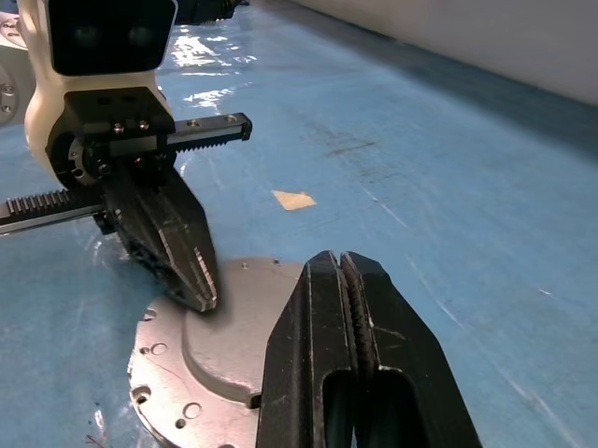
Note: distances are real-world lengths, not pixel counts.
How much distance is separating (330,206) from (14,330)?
0.675ft

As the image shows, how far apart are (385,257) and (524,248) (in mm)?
97

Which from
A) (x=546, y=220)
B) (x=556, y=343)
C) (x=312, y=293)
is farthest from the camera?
(x=546, y=220)

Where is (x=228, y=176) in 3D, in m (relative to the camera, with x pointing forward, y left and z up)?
(0.302, 0.054, 0.043)

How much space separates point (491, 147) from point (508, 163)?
35mm

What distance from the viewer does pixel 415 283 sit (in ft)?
0.726

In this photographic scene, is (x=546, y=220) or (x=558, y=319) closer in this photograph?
(x=558, y=319)

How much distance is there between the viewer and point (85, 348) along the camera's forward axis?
0.596 ft

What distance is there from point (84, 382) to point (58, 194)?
88mm

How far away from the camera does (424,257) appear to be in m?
0.238

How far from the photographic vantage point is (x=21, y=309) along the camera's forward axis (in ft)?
0.649

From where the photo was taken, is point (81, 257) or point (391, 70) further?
point (391, 70)

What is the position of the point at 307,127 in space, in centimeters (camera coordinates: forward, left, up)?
(37.7, -1.4, 10.5)

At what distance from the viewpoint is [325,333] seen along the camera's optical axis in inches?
2.58

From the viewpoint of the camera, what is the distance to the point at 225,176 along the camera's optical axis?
301 mm

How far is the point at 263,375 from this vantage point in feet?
0.205

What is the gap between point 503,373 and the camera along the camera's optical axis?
179 millimetres

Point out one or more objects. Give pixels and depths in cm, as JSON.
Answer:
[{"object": "lid", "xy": [220, 359], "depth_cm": 12.8}]
